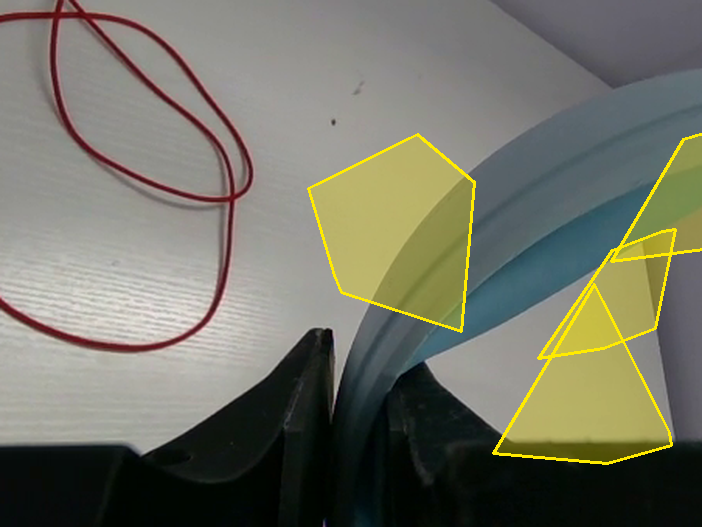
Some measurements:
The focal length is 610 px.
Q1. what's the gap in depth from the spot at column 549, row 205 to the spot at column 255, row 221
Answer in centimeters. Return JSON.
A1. {"result_cm": 30}

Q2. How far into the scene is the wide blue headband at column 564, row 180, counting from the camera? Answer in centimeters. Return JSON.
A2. {"result_cm": 8}

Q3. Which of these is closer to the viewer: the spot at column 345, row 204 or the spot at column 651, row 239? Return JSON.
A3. {"result": "spot at column 345, row 204"}

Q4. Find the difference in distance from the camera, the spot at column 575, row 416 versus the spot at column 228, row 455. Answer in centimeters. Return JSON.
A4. {"result_cm": 47}

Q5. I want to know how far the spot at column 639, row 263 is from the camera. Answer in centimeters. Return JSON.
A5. {"result_cm": 71}

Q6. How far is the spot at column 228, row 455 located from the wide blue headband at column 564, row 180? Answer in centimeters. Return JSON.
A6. {"result_cm": 6}

